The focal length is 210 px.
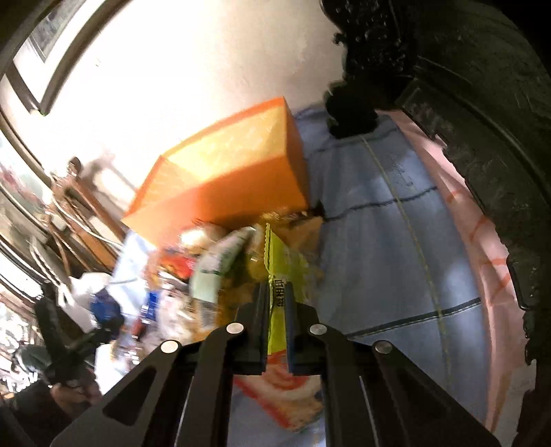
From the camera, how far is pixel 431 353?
162mm

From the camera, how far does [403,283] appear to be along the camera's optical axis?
0.222 m

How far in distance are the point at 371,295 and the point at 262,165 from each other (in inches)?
8.11

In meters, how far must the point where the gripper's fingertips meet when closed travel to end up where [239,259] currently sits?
0.120

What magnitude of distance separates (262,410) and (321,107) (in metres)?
0.576

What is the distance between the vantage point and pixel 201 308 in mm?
211

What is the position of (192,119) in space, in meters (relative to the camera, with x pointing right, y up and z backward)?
(-0.213, 0.289, -0.448)

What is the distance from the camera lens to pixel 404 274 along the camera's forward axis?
228 millimetres

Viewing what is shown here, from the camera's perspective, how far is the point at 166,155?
456 mm

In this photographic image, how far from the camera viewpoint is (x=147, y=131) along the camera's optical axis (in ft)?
1.504

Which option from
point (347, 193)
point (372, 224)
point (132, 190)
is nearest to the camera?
point (372, 224)

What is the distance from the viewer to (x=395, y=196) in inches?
11.43

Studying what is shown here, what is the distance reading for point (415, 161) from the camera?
0.976 ft

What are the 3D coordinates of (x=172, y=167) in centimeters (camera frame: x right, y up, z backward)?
(-26.9, 17.1, -47.9)

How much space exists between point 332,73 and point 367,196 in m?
0.293

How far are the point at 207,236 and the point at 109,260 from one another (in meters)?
0.745

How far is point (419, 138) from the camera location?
11.99 inches

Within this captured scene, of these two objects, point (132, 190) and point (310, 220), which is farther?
point (132, 190)

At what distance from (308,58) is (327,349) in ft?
1.598

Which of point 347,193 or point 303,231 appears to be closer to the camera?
point 303,231

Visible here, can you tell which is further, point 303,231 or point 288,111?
point 288,111

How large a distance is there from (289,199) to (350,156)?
0.180m

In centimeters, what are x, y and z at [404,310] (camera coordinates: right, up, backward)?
(14.8, -8.9, -20.5)

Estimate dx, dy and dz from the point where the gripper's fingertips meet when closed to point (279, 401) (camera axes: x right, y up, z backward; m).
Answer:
(0.001, -0.139, -0.044)

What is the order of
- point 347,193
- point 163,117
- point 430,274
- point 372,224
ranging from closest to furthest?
point 430,274
point 372,224
point 347,193
point 163,117

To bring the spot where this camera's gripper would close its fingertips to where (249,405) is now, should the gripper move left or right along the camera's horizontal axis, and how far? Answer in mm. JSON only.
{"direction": "left", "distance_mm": 35}

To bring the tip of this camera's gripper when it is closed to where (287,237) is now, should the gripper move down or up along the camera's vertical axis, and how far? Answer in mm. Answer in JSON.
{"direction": "up", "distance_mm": 32}
